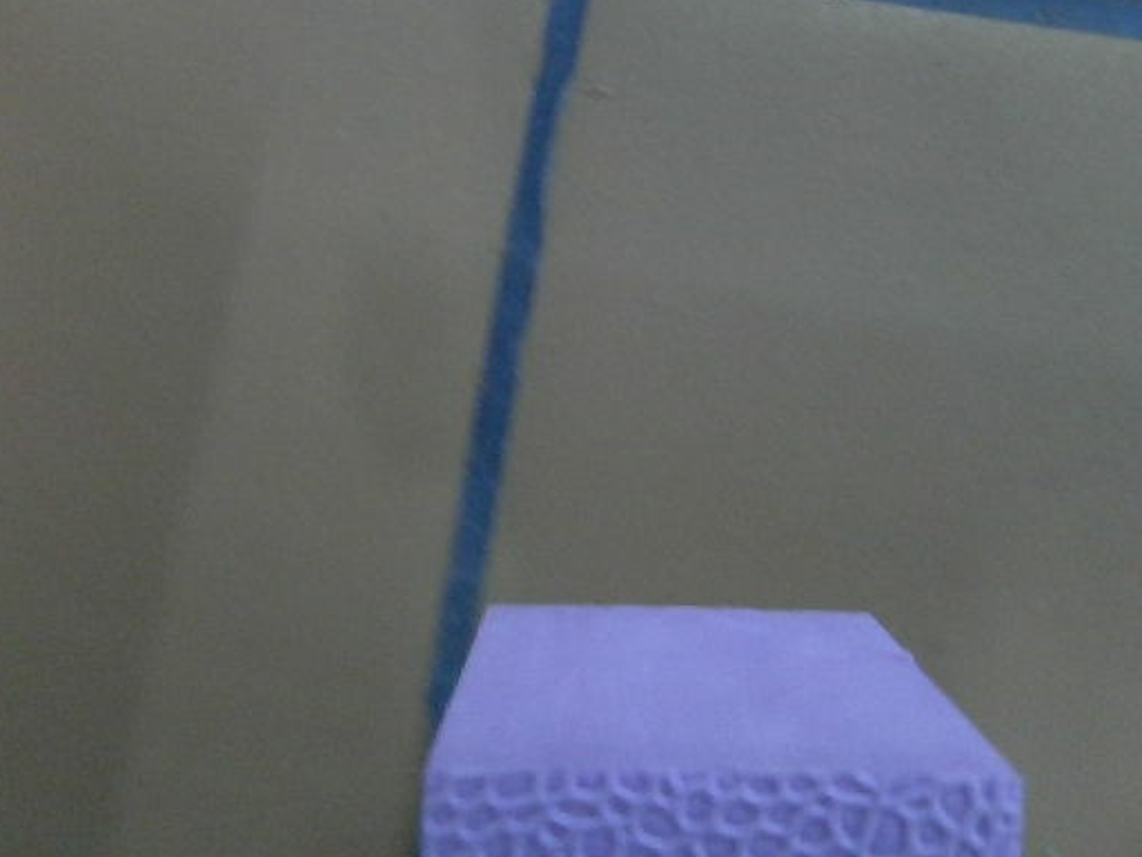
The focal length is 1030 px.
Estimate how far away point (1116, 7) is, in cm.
24.7
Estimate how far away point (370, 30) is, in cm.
26.7
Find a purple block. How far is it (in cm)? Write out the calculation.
Location: (613, 735)
Edge pixels: (437, 734), (980, 734)
Span in pixels = 980 - 437 = 543 px
Physical span ≈ 6.6 cm
Depth = focal length × physical span / span in pixels = 1030 × 6.6 / 543 = 12.5 cm
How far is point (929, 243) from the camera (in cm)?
25.1
